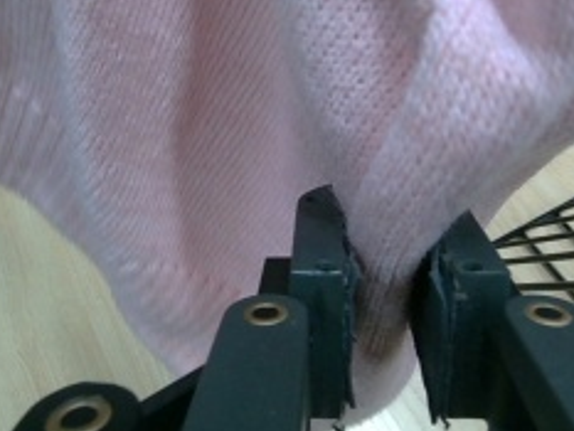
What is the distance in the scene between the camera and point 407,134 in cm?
7.6

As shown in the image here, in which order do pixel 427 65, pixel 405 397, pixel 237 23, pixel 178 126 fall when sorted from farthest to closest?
pixel 405 397 > pixel 178 126 > pixel 237 23 > pixel 427 65

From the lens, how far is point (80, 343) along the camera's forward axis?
0.306 metres

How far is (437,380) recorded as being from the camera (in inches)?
3.07

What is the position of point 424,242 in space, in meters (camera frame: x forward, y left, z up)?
(0.085, -0.022, -0.004)

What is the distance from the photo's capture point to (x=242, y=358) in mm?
62

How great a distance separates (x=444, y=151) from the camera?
73 millimetres

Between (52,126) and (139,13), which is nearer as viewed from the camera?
(139,13)

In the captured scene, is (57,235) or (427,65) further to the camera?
(57,235)

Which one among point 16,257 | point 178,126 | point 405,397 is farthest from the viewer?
point 16,257

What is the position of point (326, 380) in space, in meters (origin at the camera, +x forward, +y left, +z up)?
(0.080, -0.006, -0.024)

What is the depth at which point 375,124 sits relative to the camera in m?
0.081

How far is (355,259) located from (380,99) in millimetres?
27

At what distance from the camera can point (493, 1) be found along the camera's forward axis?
68 mm

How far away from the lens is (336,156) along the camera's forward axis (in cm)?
8.8

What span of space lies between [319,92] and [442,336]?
41 millimetres

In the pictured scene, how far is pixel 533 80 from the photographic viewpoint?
6.6 cm

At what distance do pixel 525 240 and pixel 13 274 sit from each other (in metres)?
0.316

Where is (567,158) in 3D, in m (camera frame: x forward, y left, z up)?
(0.377, -0.208, 0.042)

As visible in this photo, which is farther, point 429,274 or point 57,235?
point 57,235

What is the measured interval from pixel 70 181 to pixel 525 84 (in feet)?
0.339
